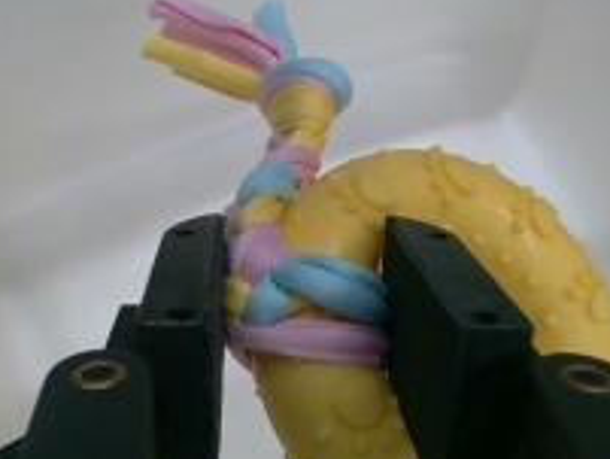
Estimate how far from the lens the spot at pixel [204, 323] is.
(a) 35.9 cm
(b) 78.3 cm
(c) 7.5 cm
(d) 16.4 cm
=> c
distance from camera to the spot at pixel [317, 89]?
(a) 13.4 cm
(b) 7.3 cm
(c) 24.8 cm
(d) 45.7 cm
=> a
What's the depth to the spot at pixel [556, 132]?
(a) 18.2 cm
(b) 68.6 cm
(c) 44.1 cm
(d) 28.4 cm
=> d
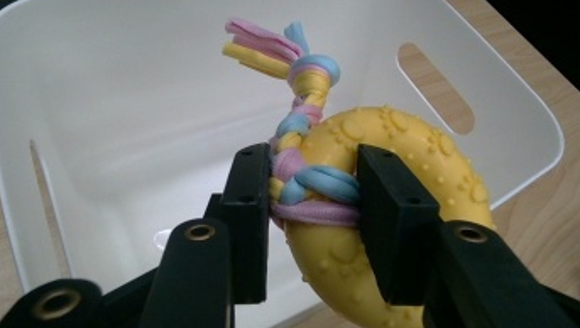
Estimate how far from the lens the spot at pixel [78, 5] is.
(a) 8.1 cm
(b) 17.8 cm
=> b
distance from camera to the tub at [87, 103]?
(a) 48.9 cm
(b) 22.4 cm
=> b
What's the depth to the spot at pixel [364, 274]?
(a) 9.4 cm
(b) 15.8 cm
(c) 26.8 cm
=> a
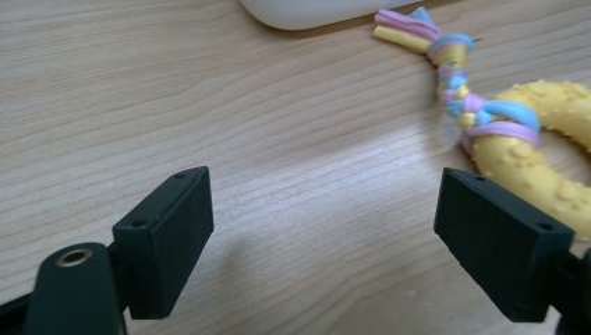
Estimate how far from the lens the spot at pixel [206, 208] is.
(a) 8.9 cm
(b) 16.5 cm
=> a
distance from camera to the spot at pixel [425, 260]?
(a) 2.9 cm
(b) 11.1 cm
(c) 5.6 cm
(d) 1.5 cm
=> b
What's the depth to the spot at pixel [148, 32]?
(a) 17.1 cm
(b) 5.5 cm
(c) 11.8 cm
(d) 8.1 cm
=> a
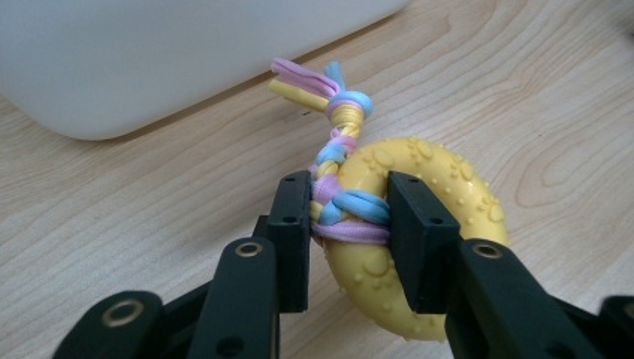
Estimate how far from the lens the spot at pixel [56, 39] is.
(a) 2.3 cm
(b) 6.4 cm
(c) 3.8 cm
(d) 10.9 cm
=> d
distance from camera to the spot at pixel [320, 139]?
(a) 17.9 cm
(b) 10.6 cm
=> a
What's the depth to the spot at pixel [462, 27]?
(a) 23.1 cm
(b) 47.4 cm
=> a
